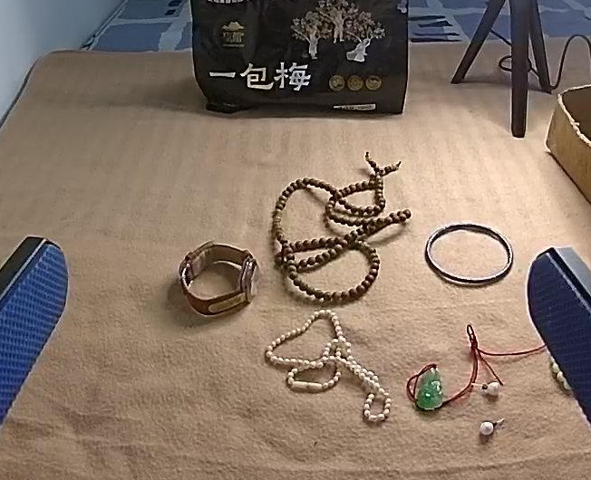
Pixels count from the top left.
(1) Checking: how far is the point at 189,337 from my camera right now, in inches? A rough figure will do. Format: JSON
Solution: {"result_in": 15}
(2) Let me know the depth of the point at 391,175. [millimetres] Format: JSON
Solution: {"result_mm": 517}
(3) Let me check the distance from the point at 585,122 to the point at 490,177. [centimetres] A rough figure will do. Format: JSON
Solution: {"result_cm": 13}
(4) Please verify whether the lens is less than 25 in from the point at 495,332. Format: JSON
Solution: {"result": true}
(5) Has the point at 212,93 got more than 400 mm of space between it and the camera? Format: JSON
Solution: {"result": true}
